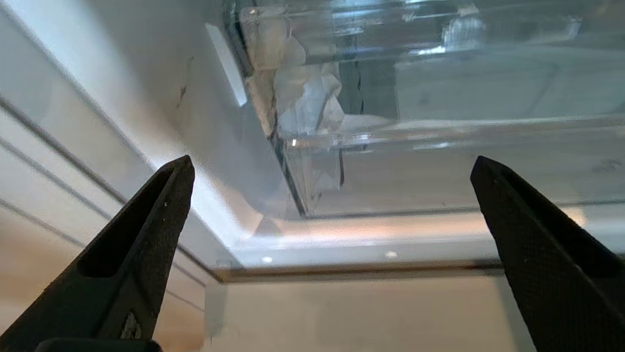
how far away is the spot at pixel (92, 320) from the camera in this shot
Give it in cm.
Around 6 centimeters.
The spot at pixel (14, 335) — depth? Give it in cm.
Estimated at 6 centimeters.
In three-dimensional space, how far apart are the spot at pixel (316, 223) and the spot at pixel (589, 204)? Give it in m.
About 0.16 meters.
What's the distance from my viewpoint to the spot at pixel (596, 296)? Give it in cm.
Roughly 7 centimeters from the viewpoint.
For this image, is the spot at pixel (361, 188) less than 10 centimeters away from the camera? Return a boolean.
False
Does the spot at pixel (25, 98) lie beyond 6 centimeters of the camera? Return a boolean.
True
